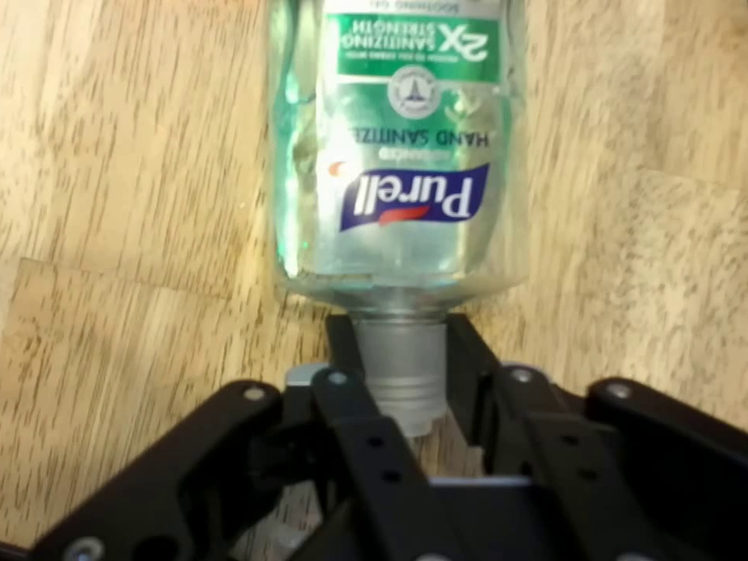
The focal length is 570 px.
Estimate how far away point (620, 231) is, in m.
0.195
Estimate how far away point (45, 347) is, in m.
0.171
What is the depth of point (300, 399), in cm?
12.7
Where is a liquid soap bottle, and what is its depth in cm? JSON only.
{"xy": [404, 156], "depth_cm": 14.0}
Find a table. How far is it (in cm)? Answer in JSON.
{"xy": [128, 195], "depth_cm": 17.4}
